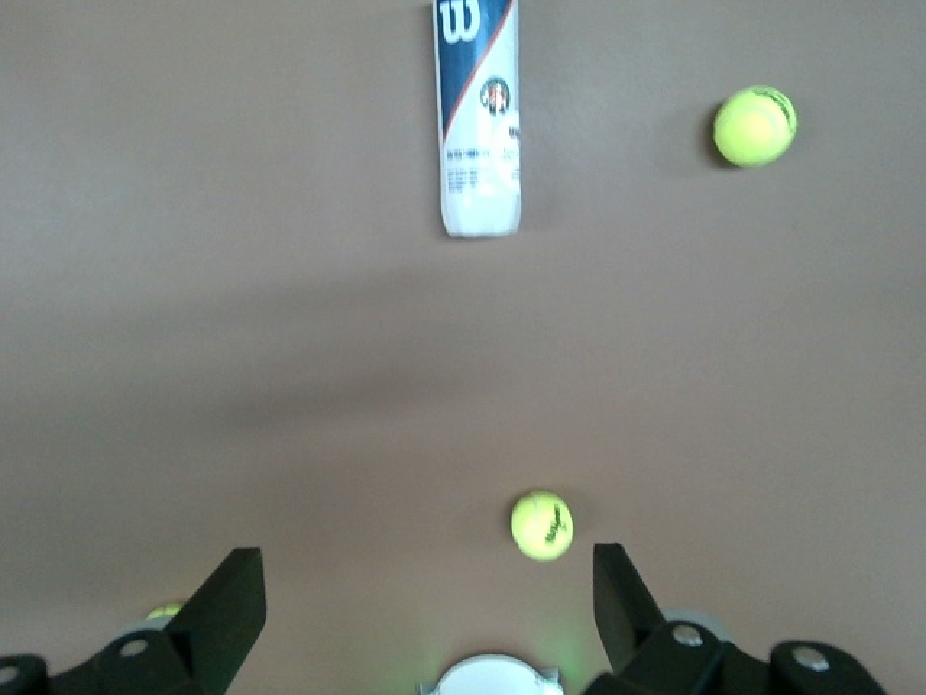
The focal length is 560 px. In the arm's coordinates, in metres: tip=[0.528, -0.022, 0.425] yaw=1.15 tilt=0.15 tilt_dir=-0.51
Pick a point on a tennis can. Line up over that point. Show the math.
Tennis can: at (478, 131)
Where the gripper would land: (457, 298)
Offset right in the image ≈ 0.021 m
Offset up in the image ≈ 0.155 m
Image right, in the arm's axes = (cos(yaw), sin(yaw)) = (cos(1.15), sin(1.15)) = (0.408, 0.913)
Image up, in the arm's axes = (-sin(yaw), cos(yaw)) = (-0.913, 0.408)
Move = offset right × image right + offset up × image up = 0.021 × (0.408, 0.913) + 0.155 × (-0.913, 0.408) = (-0.133, 0.082) m
New position = tip + move = (0.528, -0.022) + (-0.133, 0.082) = (0.395, 0.060) m
Distance to move = √((-0.133)² + 0.082²) = 0.156 m
Lined up before the move (within 0.02 m)? 0.156 ≥ 0.02, so no
